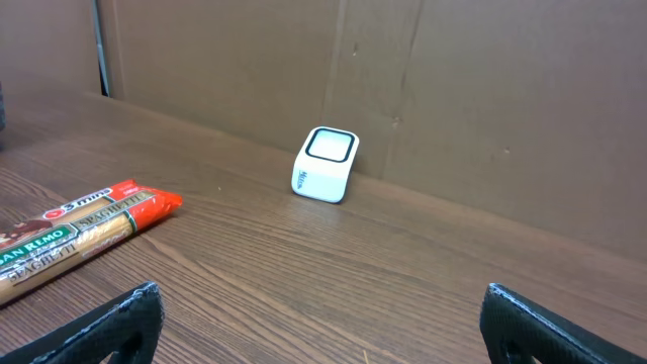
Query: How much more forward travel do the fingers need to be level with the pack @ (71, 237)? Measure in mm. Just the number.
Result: 201
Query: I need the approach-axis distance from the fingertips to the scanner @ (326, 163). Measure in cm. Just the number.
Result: 41.2
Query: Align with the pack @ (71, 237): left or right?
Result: left
